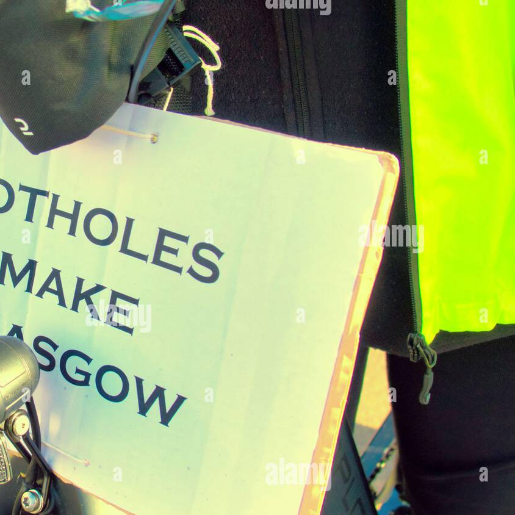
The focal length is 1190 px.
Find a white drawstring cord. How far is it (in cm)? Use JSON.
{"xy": [204, 66], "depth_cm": 104.1}
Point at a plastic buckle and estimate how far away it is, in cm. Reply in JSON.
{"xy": [169, 66], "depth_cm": 103.6}
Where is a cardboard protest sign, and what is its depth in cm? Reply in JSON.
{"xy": [128, 298], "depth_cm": 101.6}
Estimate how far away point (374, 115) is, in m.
1.072
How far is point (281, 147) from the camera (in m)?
0.940
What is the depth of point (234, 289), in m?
0.970
